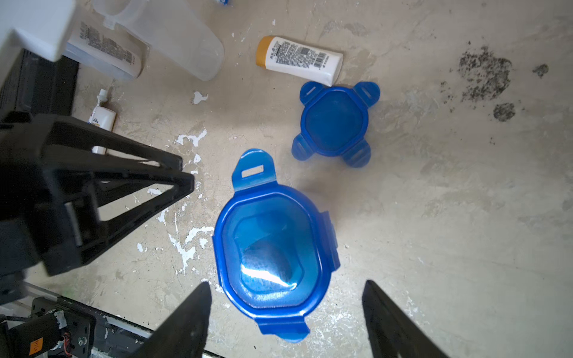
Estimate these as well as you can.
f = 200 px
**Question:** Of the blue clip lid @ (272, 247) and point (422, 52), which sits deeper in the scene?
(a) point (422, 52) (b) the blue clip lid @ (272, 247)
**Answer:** (a)

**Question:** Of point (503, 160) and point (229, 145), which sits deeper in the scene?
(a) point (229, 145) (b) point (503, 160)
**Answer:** (a)

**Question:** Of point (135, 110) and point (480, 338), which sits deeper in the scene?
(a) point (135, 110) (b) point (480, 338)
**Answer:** (a)

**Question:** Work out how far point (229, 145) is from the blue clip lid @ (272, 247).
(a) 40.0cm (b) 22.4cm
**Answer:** (b)

